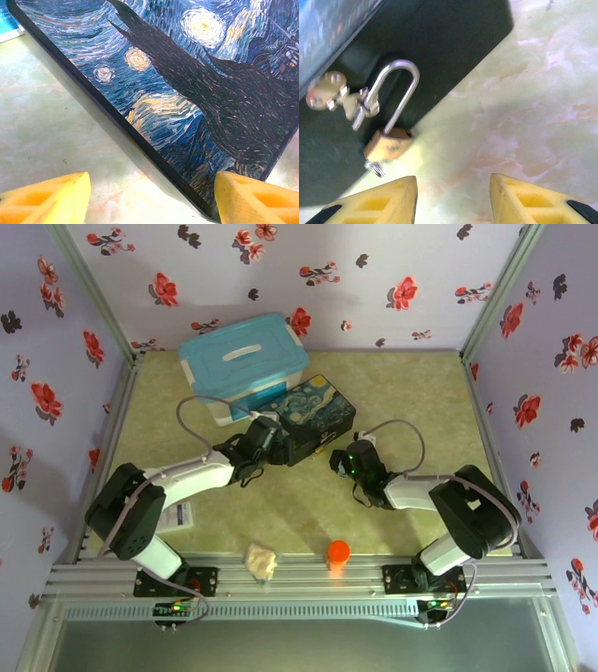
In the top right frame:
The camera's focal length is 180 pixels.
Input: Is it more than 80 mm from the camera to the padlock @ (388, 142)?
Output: yes
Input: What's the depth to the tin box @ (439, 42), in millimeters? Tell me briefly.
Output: 114 mm or so.
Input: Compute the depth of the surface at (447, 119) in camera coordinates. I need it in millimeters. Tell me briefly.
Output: 146 mm.
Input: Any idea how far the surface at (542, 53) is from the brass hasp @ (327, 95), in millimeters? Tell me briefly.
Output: roughly 137 mm
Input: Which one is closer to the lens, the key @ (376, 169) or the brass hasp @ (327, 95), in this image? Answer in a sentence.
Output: The brass hasp is nearer the lens.
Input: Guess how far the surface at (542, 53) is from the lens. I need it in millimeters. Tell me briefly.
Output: Roughly 128 mm.
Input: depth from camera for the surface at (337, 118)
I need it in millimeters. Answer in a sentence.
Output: The camera is 108 mm from the surface at (337, 118).
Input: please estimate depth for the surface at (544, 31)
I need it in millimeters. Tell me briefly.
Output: Depth: 133 mm.
